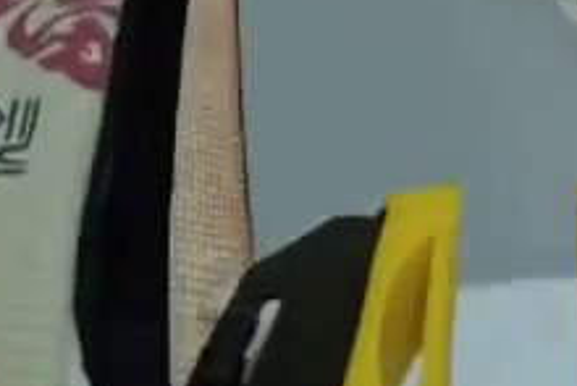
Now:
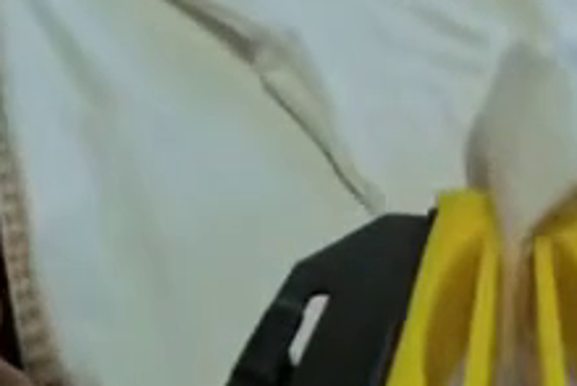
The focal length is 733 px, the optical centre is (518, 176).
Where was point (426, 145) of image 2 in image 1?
out of view
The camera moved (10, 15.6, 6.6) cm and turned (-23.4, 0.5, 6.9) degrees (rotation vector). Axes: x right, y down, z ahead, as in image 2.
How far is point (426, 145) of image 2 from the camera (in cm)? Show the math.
Same point in image 1: out of view, so can't triangulate
Depth by eye ~ 34.4 cm
